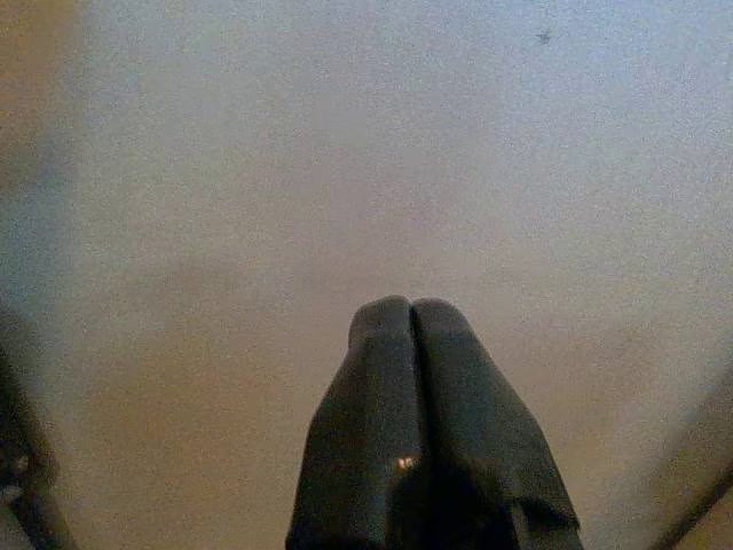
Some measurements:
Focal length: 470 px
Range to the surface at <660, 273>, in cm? 34.6 centimetres.
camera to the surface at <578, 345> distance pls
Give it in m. 0.386 metres.
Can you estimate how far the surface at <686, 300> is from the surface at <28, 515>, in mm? 595 millimetres.
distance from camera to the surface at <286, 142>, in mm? 251 millimetres.
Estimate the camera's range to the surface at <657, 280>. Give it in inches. 13.8 inches.
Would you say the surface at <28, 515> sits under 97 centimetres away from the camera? Yes.
